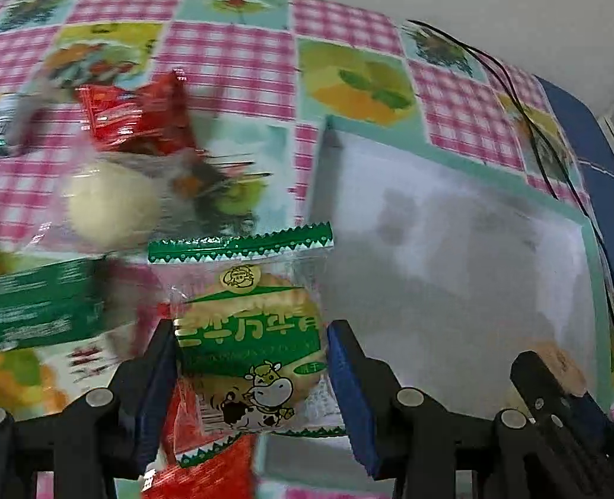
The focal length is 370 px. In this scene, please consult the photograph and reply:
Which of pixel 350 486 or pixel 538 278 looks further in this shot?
pixel 538 278

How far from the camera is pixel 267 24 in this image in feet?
1.043

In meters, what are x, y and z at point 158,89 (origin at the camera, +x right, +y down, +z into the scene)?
(-0.095, -0.106, 0.209)

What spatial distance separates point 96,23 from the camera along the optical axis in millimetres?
273

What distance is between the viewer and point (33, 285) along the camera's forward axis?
0.154 metres

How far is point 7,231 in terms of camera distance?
185 millimetres

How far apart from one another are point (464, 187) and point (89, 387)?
30.3 cm

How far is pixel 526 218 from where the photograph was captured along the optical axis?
0.984ft

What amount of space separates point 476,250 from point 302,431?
0.215 m

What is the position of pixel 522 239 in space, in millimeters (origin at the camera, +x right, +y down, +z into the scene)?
(195, -7, 287)

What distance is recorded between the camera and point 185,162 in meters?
0.222

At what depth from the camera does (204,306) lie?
10.8cm

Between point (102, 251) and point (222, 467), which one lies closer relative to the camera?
point (222, 467)

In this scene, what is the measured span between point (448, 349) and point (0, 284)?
280mm

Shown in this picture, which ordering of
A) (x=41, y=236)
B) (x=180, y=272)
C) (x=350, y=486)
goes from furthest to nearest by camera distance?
(x=41, y=236), (x=350, y=486), (x=180, y=272)

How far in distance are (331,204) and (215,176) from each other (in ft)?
0.270

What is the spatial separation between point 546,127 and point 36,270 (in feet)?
1.775

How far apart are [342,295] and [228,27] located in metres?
0.274

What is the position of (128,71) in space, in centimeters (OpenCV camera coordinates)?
(-14.8, -15.3, 25.7)

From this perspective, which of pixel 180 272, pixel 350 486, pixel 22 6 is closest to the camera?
pixel 180 272

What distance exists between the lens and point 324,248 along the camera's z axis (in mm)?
125

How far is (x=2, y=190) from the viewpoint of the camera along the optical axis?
0.639 feet

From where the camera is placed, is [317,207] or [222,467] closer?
[222,467]
